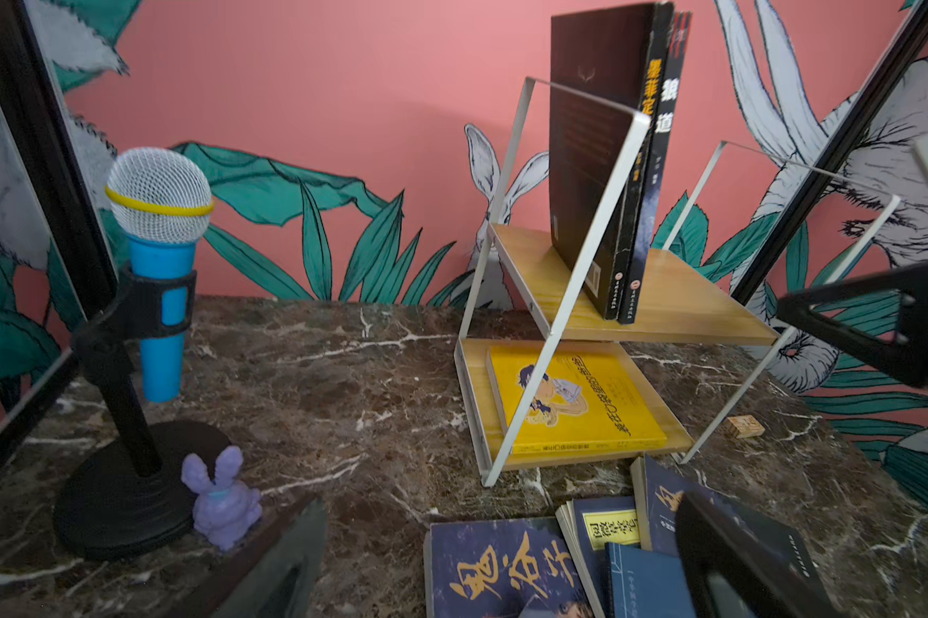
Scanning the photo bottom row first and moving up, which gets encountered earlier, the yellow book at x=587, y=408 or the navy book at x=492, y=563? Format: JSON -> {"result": "the navy book"}
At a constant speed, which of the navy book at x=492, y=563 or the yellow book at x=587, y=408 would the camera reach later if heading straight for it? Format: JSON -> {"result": "the yellow book"}
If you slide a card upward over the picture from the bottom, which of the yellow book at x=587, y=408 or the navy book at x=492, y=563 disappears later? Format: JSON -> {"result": "the yellow book"}
